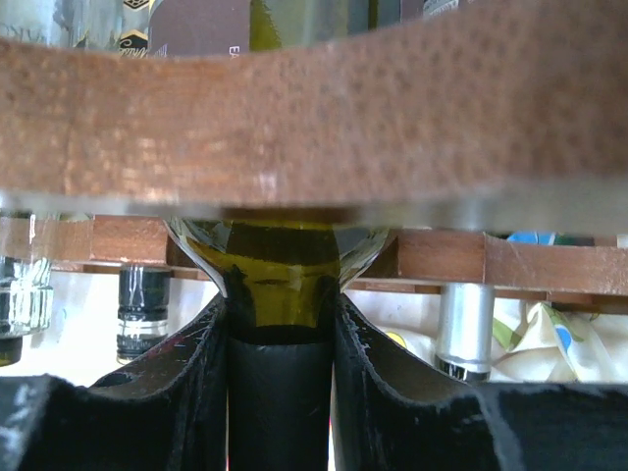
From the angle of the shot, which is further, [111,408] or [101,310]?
[101,310]

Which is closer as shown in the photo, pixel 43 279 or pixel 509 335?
pixel 43 279

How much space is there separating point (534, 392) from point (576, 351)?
232 mm

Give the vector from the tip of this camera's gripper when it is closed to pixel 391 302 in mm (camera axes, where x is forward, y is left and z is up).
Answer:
(118, -58, -20)

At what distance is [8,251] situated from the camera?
138mm

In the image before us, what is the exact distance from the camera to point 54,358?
27.8 cm

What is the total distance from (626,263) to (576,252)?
0.01 m

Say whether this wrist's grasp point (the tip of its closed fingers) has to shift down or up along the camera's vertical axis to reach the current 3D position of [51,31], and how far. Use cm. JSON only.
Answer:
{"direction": "up", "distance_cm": 12.7}

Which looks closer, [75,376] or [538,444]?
[538,444]

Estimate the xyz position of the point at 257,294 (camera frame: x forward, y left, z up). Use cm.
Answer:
(9.6, 1.3, -1.4)

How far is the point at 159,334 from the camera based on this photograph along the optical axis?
243 mm

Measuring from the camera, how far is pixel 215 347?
0.09 meters

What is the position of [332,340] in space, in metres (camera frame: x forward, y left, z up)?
(0.099, -0.004, -0.025)

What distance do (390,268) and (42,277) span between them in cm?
12.1

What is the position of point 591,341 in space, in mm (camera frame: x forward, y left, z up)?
(232, -149, -57)

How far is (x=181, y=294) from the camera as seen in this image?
27.8 centimetres

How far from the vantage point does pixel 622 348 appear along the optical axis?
0.22 metres

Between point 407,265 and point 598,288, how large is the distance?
6.9 cm

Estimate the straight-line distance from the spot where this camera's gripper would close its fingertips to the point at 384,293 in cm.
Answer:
13.1

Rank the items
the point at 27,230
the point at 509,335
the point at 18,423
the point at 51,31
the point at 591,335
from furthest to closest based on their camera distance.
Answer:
1. the point at 509,335
2. the point at 591,335
3. the point at 51,31
4. the point at 27,230
5. the point at 18,423

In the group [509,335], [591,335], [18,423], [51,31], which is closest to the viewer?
[18,423]

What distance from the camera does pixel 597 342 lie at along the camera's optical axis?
230 millimetres

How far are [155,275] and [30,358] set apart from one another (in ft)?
0.41

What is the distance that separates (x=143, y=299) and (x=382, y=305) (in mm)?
142

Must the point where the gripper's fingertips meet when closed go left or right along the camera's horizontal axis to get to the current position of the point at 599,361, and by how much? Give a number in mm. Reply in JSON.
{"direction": "right", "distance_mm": 157}

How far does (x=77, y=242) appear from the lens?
14.7 centimetres

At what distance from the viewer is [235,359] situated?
84 millimetres
